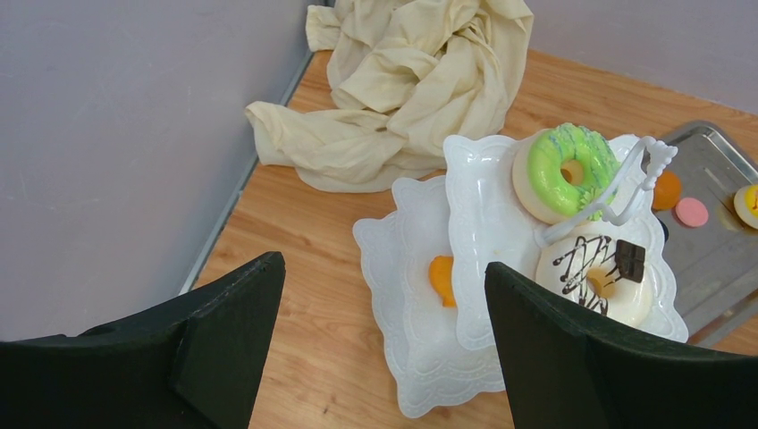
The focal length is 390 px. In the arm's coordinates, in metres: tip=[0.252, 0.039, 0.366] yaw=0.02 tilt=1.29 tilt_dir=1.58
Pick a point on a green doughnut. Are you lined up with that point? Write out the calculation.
Green doughnut: pixel (569, 143)
Spot straight below the gripper: (374, 349)
Error right in the image ≈ 0.118 m
Error up in the image ≈ 0.103 m
Image right, in the arm's axes = (cos(yaw), sin(yaw)) = (cos(0.02), sin(0.02)) = (1.000, 0.020)
Image up, in the arm's axes = (-sin(yaw), cos(yaw)) = (-0.020, 1.000)
Move = error right × image right + error up × image up = 0.118 × (1.000, 0.020) + 0.103 × (-0.020, 1.000) = (0.116, 0.105) m
Goal = tip + move = (0.252, 0.039) + (0.116, 0.105) = (0.368, 0.144) m
Distance to move = √(0.116² + 0.105²) = 0.156 m
Lined up (within 0.02 m)? 0.156 ≥ 0.02, so no
